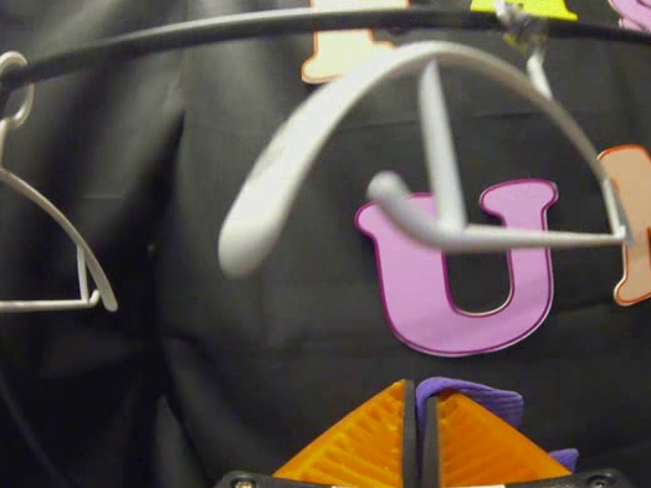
Find the real distance, not the image one, between the black rail at (223, 31) and the surface at (521, 473). Use centimetres. Number only.
Answer: 25.8
What is the true 3D distance from the surface at (549, 10) to the surface at (219, 396)? Use centimetres. Number only.
Answer: 97.2
Which is farther from the spot the photo was taken from, the black rail at (223, 31) or the surface at (380, 376)?
Answer: surface at (380, 376)
Which is nearer to the camera, would you say: the surface at (189, 365) or the surface at (521, 473)?
Answer: surface at (521, 473)
